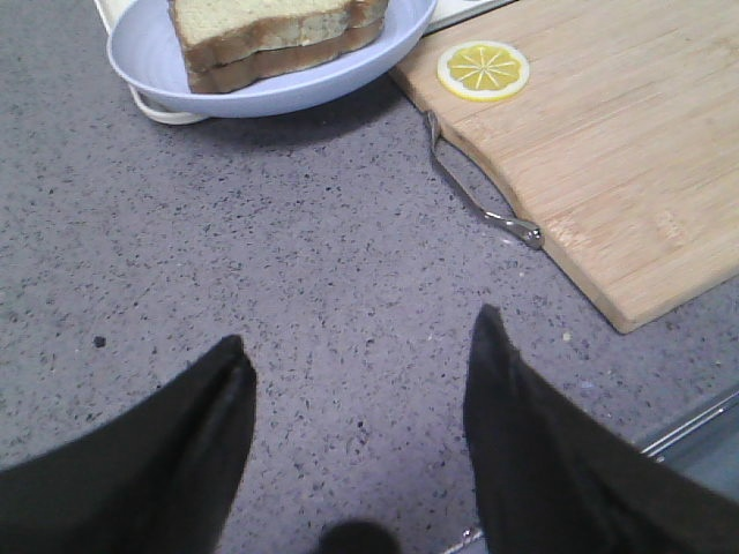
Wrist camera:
Query: How far is the point at [343, 242] from where the picture was taken, in cm? Just the number.
Result: 31.1
Query: How far is the point at [484, 456] from me, looking through this camera, in cm? Just the number.
Result: 10.9
Query: Looking at this photo, what's the depth of the point at [619, 384], in cm? Just the number.
Result: 26.1
Query: How long would a straight line from the point at [343, 242] to the point at [597, 346] be, in cm? Just the number.
Result: 13.9
Query: Tell me the distance from the viewpoint to the point at [472, 279]. Answer in cm. Just the number.
Result: 29.3
Query: The point at [691, 338] — depth, in cm? Just the number.
Result: 27.3
Query: Is the point at [597, 346] at less than 60 centimetres from the camera? (Y/N)
Result: Y.
